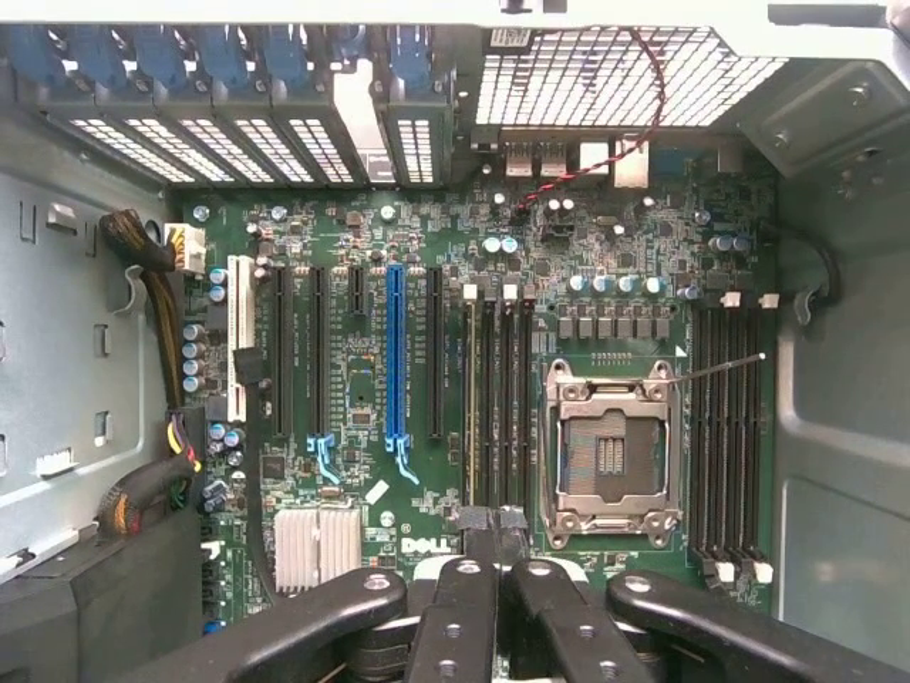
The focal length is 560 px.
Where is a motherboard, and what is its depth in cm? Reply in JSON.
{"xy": [465, 352], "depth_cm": 29.9}
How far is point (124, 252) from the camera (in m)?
0.241
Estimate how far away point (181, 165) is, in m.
0.262
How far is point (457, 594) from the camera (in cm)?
9.7
